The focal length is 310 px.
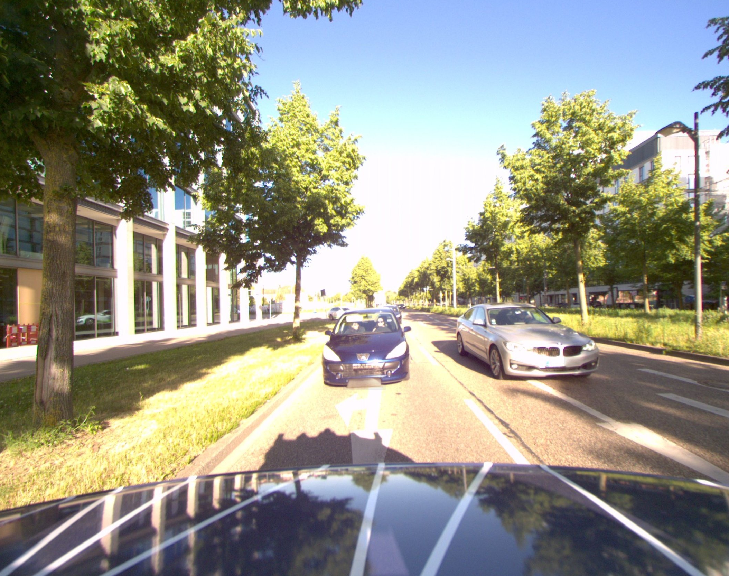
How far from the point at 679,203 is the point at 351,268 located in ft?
132

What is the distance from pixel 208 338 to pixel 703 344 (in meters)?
19.8

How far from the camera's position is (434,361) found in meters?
8.66

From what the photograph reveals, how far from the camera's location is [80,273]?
58.8 feet

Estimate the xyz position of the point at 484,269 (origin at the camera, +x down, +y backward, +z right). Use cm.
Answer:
(-303, -5250, 2051)

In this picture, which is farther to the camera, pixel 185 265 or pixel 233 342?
pixel 185 265

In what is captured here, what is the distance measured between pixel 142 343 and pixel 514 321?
16.5 meters

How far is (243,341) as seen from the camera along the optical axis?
579 inches

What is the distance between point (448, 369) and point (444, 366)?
0.33 meters

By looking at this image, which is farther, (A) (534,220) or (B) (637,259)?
(B) (637,259)

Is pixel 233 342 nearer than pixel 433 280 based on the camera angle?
Yes

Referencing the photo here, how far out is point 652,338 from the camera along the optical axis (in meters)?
8.82

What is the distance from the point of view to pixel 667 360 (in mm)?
7603

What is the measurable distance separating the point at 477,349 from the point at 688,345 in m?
5.96

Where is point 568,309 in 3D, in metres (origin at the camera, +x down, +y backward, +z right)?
(2.27, -31.25, 21.15)

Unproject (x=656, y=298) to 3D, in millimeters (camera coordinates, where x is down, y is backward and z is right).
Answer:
(1694, -49893, 48948)

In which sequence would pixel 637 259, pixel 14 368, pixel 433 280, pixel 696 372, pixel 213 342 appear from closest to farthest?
pixel 696 372, pixel 14 368, pixel 213 342, pixel 637 259, pixel 433 280

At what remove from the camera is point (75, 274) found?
1778 centimetres

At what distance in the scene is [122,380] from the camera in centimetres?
739

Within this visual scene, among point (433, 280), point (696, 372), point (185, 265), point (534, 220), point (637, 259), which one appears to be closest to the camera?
point (696, 372)

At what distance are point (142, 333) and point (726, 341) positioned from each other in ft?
93.7

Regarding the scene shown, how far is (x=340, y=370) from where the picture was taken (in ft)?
18.4

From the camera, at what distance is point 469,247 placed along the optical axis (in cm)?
2475
